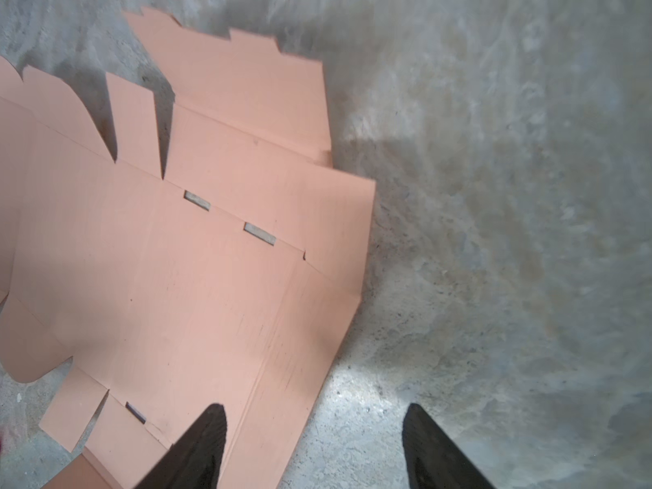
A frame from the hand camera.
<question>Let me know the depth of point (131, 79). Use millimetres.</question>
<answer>172</answer>
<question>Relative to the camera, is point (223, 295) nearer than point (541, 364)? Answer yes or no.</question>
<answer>no</answer>
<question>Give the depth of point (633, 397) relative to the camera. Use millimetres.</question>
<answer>100</answer>
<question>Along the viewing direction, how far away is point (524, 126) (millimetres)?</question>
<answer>111</answer>
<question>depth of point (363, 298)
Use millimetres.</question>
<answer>129</answer>
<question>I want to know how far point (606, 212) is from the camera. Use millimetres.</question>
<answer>104</answer>
